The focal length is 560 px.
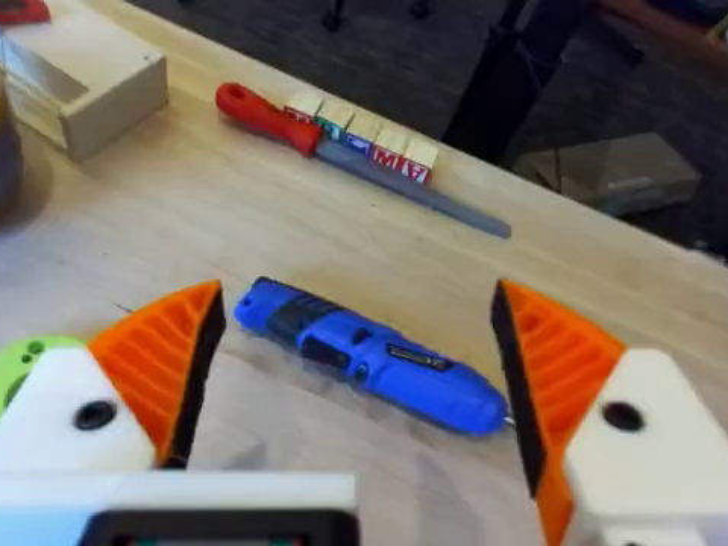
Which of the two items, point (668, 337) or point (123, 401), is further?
point (668, 337)

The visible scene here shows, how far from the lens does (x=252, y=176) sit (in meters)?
0.499

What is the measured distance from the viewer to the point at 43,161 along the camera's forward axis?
452 mm

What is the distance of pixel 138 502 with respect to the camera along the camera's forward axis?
11.4 cm

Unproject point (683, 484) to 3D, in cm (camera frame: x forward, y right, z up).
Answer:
(12.3, 6.9, -4.6)

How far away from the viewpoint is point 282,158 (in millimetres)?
520

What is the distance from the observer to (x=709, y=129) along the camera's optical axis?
2379 millimetres

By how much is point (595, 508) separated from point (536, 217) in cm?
47.1

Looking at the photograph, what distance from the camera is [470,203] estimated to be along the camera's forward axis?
54.7 centimetres

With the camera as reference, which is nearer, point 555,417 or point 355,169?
point 555,417

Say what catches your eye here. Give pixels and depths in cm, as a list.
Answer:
- blue screwdriver (372,360): 38.2 cm
- red-handled screwdriver (273,119): 51.1 cm

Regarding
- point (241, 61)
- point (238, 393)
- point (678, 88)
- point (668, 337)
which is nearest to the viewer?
point (238, 393)

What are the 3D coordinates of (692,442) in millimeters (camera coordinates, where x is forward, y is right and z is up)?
(135, 78, -40)

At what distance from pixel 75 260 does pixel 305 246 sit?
0.586ft

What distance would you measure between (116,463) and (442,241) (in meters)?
0.408

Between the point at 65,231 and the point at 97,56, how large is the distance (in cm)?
15.5

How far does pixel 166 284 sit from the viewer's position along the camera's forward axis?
42.0 centimetres

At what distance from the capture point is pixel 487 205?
55.2cm
